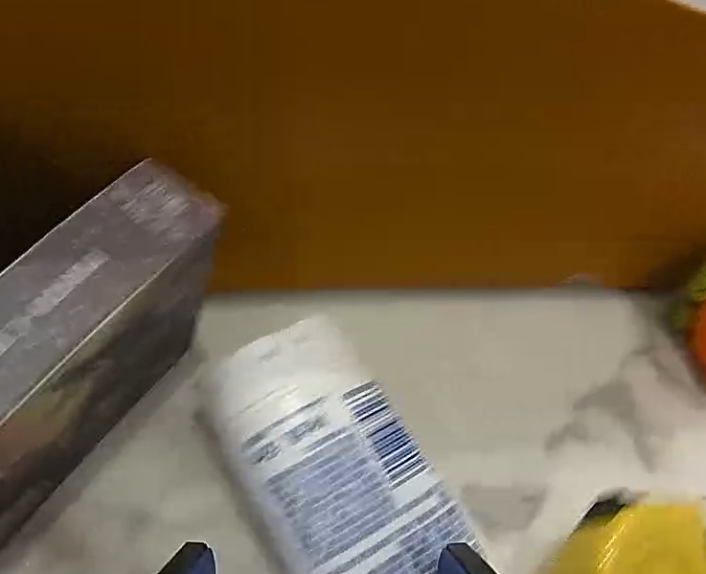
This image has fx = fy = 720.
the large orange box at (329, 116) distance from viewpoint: 15.5 centimeters.
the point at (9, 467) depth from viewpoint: 12.2 centimeters.
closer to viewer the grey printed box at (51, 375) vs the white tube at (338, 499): The grey printed box.
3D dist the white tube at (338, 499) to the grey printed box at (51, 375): 6.9 centimeters.
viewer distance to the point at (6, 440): 11.4 centimeters.
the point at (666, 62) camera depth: 16.0 centimeters.
